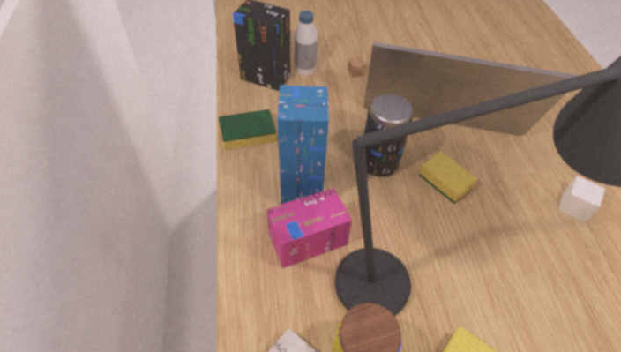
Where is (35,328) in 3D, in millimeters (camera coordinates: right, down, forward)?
(-404, 225, 651)

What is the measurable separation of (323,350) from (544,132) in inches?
25.73

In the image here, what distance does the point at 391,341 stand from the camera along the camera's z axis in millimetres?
515

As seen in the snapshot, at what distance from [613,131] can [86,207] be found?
0.88 meters

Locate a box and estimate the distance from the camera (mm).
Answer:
[302,140], 626 mm

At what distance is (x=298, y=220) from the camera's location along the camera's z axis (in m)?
0.65

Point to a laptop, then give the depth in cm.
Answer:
(458, 86), 76.8 cm

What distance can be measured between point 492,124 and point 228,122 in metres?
0.53

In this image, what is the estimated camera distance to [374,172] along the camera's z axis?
0.79 metres

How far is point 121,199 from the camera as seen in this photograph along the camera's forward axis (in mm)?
1078

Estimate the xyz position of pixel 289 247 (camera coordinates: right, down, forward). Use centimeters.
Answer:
(-3.0, 10.6, 63.7)

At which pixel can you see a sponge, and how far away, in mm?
[447,177], 767 mm

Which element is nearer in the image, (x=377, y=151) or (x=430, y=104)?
(x=377, y=151)

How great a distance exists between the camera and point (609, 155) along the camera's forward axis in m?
0.39

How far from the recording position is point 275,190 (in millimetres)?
778

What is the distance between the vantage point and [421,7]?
1188mm

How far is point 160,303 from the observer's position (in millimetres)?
1352

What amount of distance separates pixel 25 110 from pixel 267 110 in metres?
0.40
